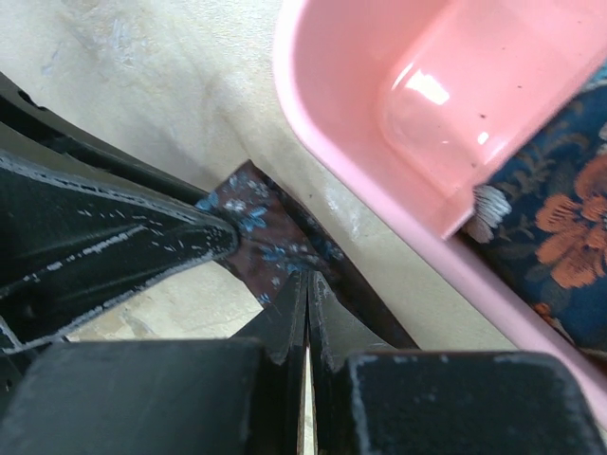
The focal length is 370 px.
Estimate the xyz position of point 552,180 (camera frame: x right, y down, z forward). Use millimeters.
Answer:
(49, -11, 75)

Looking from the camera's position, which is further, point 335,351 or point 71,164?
point 71,164

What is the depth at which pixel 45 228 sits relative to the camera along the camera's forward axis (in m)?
0.112

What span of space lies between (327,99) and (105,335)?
21.9 cm

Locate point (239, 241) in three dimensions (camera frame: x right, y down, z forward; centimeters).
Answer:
(-2.9, 0.3, 14.9)

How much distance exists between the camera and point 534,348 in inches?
3.04

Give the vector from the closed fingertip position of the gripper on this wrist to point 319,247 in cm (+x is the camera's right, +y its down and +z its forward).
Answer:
(0.5, -1.2, 0.6)

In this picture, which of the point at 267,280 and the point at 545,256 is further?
the point at 267,280

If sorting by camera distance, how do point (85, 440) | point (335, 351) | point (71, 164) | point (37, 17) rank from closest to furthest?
point (85, 440), point (335, 351), point (71, 164), point (37, 17)

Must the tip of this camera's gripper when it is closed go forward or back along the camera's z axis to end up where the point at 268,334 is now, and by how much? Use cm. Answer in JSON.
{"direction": "back", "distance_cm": 6.3}

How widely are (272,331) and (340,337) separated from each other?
16 millimetres

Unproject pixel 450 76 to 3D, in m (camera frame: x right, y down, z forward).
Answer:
(0.056, -0.063, 0.148)

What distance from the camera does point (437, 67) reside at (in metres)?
0.149

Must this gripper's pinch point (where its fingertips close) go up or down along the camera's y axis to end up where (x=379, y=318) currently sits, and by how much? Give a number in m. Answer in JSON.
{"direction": "down", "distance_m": 0.019}

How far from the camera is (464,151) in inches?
5.93

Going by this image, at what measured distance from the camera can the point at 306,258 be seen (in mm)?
148

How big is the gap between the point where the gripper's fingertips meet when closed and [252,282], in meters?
0.023

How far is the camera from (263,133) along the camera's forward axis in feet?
0.594

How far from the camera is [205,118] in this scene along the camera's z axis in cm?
19.0

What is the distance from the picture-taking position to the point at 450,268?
0.081 m

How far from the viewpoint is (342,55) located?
0.108m

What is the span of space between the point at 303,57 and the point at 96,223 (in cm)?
8.3

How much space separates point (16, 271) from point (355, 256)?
0.417ft

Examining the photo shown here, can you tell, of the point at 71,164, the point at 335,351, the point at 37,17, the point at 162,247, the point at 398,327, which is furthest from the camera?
the point at 37,17

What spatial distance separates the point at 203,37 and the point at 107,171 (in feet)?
0.310

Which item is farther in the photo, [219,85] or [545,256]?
[219,85]

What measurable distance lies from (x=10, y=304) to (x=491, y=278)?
0.138 meters
